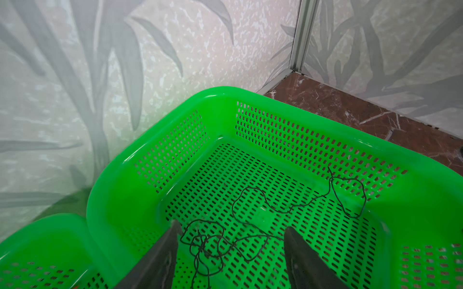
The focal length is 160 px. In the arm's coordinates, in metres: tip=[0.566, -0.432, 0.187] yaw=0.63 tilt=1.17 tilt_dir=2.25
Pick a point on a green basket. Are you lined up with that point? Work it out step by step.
Green basket: at (235, 140)
Spot straight below the gripper: (242, 266)
Offset right in the picture: about -0.002 m
Offset up in the picture: about 0.199 m
Picture right, in the arm's axes = (cos(yaw), sin(yaw)) = (cos(0.63), sin(0.63)) = (0.808, 0.589)
Picture up, in the arm's axes = (-sin(yaw), cos(yaw)) = (-0.589, 0.808)
Move = offset right * picture right + offset up * picture up = -0.002 * (0.808, 0.589) + 0.199 * (-0.589, 0.808) = (-0.119, 0.160) m
Goal = tip + move = (0.566, -0.432) + (-0.119, 0.160) = (0.447, -0.272) m
Distance to move = sqrt((-0.119)^2 + 0.160^2) = 0.199 m
Lined up (within 0.02 m)? 0.199 >= 0.02, so no
